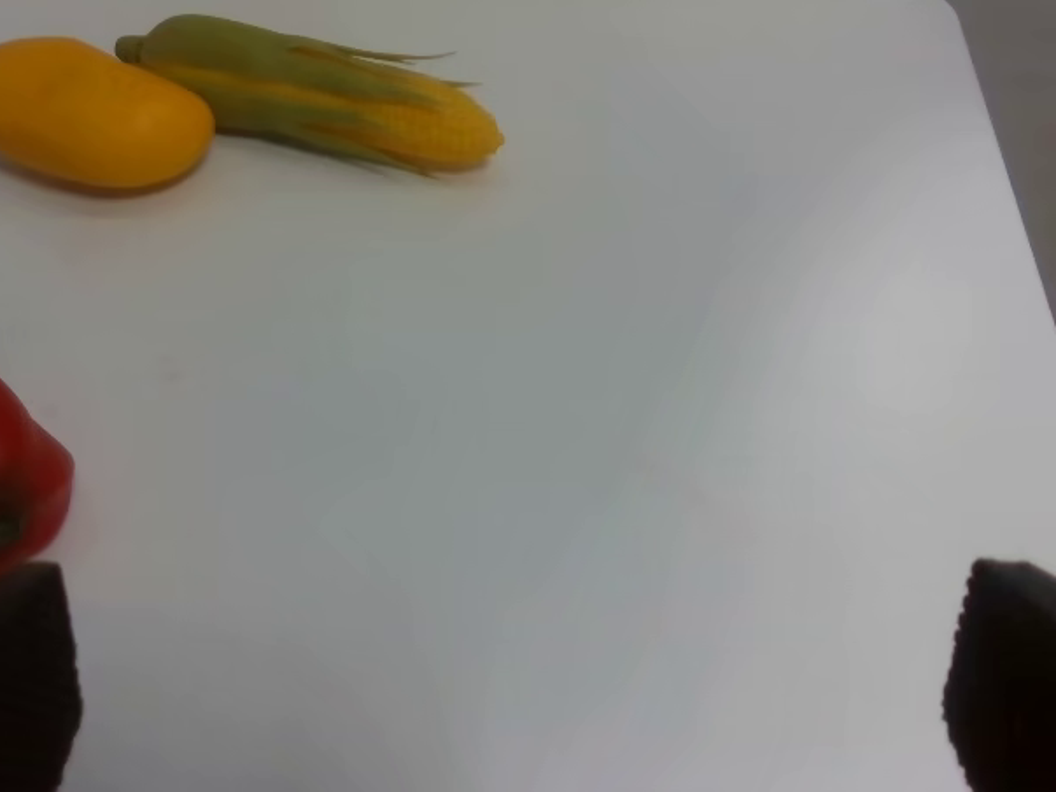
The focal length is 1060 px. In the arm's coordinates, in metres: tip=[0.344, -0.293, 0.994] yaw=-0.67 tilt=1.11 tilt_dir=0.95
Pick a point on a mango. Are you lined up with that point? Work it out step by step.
Mango: at (81, 113)
Going straight down, the gripper lands: below the picture
Offset right in the picture ≈ -0.188 m
Offset up in the picture ≈ 0.334 m
Picture right, in the arm's axes = (cos(yaw), sin(yaw)) = (cos(-0.67), sin(-0.67)) = (0.784, -0.621)
Picture up, in the arm's axes = (-sin(yaw), cos(yaw)) = (0.621, 0.784)
Move = offset right * picture right + offset up * picture up = -0.188 * (0.784, -0.621) + 0.334 * (0.621, 0.784) = (0.060, 0.379) m
Target = tip + move = (0.344, -0.293) + (0.060, 0.379) = (0.404, 0.086) m
Distance to move = sqrt(0.060^2 + 0.379^2) = 0.384 m
Lined up (within 0.02 m)? 0.384 >= 0.02, so no
